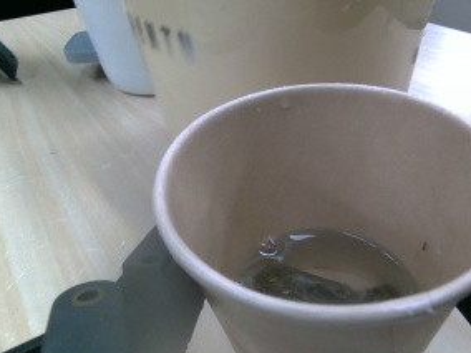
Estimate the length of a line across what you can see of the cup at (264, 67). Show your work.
Physical size ≈ 12.1 cm
Opposite edges: (148, 67), (412, 67)
Size in the image = 412 - 148 = 264 px
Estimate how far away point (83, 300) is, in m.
0.064
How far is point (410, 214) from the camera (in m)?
0.108
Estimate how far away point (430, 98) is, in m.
0.308
